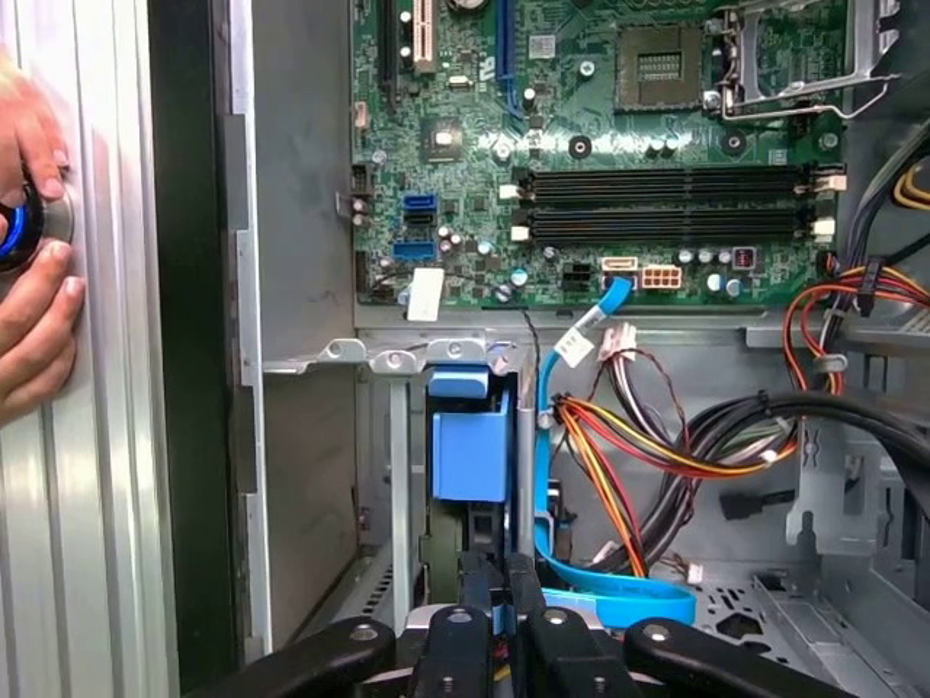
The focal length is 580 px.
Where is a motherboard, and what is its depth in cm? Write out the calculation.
Pixel: (550, 149)
Opposite edges: (353, 154), (840, 154)
Size in the image = 840 - 353 = 487 px
Actual size ≈ 24.3 cm
Distance from the camera = focal length * actual size / size in the image = 580 * 24.3 / 487 = 28.9 cm
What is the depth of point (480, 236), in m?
0.301
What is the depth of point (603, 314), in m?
0.249
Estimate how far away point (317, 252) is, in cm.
27.1
